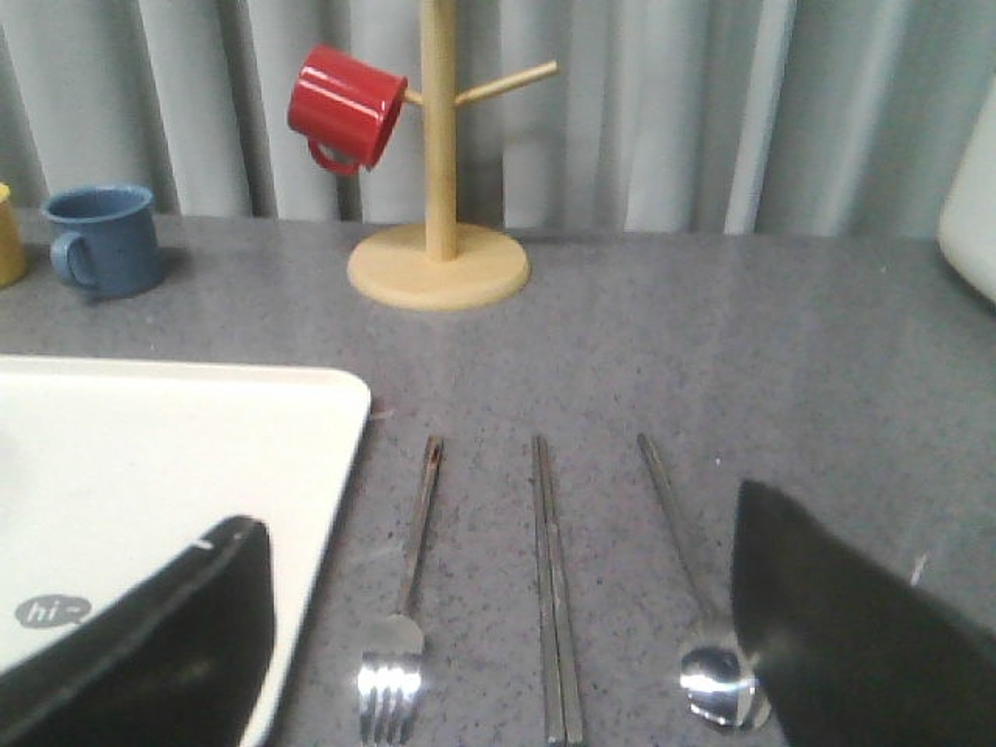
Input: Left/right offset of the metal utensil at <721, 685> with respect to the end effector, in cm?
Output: My estimate is 8.9 cm to the right.
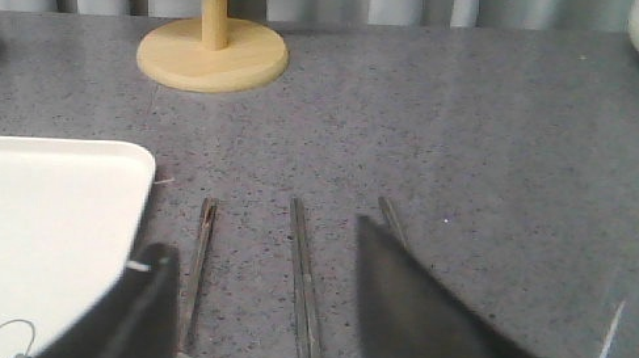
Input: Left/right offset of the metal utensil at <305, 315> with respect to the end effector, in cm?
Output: My estimate is 2.1 cm to the right.
